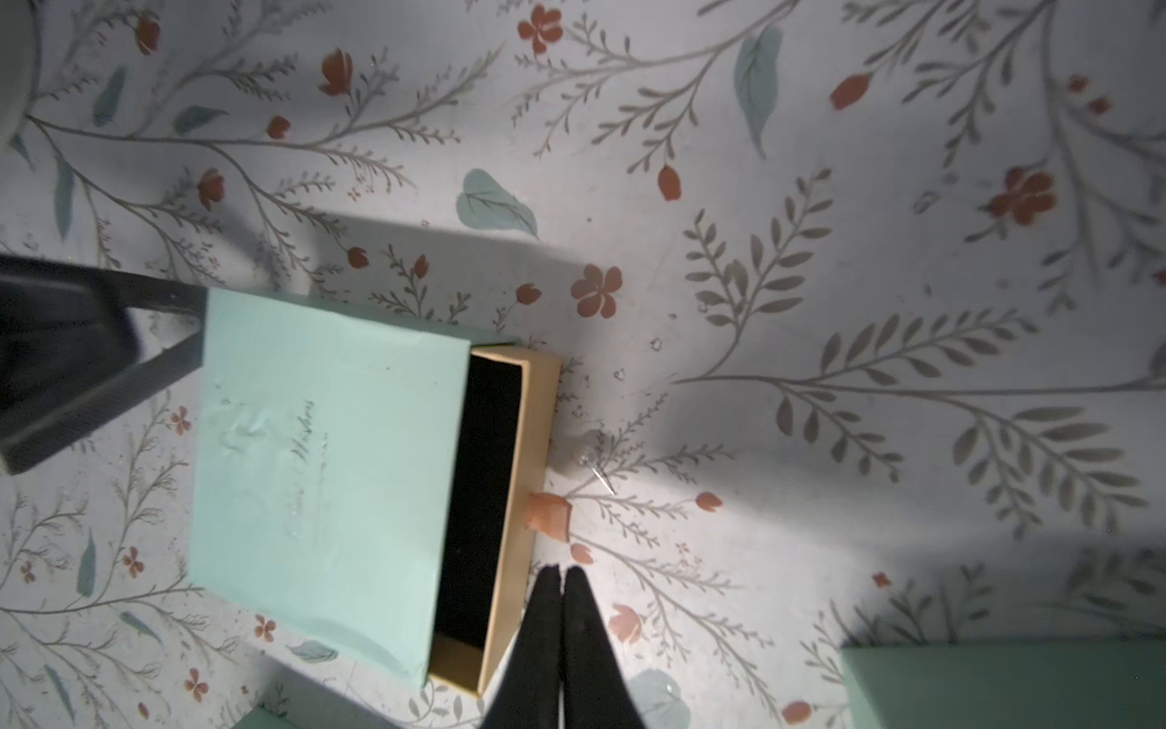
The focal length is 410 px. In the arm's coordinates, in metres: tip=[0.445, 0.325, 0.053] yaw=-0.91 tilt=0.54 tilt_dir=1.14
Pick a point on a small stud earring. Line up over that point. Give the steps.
Small stud earring: pixel (596, 469)
Where the gripper would land: (600, 525)
Gap right in the image ≈ -0.001 m
Gap up in the image ≈ 0.018 m
Image right, in the arm's axes = (cos(yaw), sin(yaw)) = (cos(-0.91), sin(-0.91)) = (0.614, -0.790)
Image up, in the arm's axes = (-sin(yaw), cos(yaw)) = (0.790, 0.614)
Move = gap right · image right + gap up · image up = -0.001 · (0.614, -0.790) + 0.018 · (0.790, 0.614) = (0.014, 0.012) m
Target = tip + move = (0.445, 0.325) + (0.014, 0.012) = (0.459, 0.337) m
Distance to move = √(0.014² + 0.012²) = 0.018 m
Already lined up (within 0.02 m)? 0.018 < 0.02, so yes
